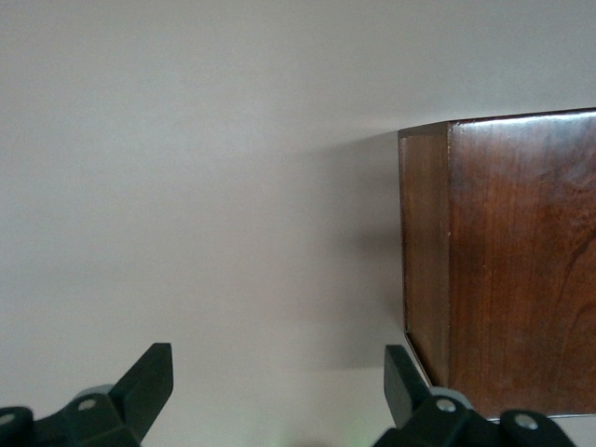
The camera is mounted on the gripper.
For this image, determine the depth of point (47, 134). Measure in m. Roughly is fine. 0.58
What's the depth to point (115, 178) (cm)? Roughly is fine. 59
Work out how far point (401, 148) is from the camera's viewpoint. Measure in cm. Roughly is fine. 54
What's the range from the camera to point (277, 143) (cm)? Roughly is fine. 57
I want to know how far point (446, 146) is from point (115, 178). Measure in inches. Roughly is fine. 20
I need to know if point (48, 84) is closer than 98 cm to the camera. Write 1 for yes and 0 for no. 1
